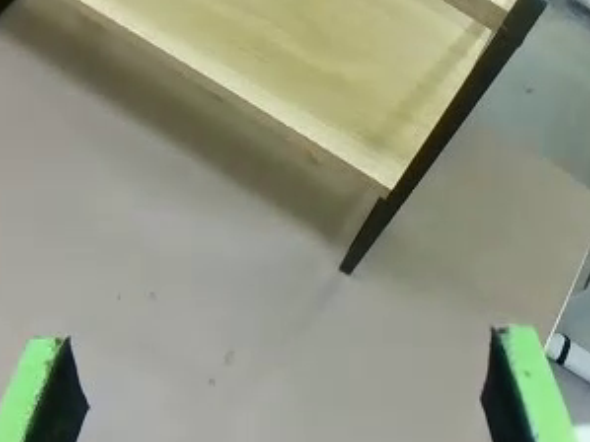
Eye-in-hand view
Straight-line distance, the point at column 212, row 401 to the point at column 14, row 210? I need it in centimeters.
22.1 centimeters

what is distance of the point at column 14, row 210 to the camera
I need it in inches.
21.5 inches

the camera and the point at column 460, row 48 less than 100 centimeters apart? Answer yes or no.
yes

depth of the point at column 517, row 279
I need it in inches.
23.2 inches

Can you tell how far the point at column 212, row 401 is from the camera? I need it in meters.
0.521 meters

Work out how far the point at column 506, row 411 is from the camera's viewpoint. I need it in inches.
4.7 inches

